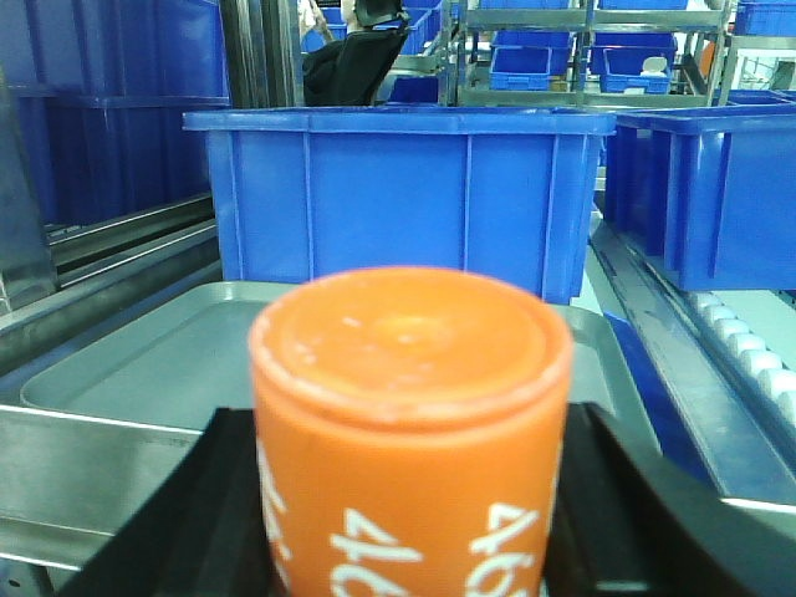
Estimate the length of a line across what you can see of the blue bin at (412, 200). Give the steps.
Physical size ≈ 32.0 cm
Edge pixels: (212, 193), (590, 208)
Apparent size = √((590 − 212)² + (208 − 193)²) = 378 px
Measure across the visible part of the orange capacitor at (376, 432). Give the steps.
Physical size ≈ 3.9 cm
Edge pixels: (256, 432), (564, 432)
Apparent size = 564 − 256 = 308 px
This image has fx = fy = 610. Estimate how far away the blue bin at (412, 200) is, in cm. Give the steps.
Depth = focal length × physical size ÷ apparent size = 610 × 32.0 ÷ 378 = 51.6 cm
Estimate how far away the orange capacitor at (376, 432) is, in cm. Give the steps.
Depth = focal length × physical size ÷ apparent size = 610 × 3.9 ÷ 308 = 7.7 cm
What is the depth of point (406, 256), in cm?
52.7
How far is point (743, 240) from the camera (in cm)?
59.4
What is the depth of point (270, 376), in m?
0.075
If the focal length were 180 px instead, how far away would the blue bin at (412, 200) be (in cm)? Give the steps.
Depth = focal length × physical size ÷ apparent size = 180 × 32.0 ÷ 378 = 15.2 cm
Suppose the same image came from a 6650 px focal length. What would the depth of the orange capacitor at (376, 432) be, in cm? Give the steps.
Depth = focal length × physical size ÷ apparent size = 6650 × 3.9 ÷ 308 = 84.2 cm
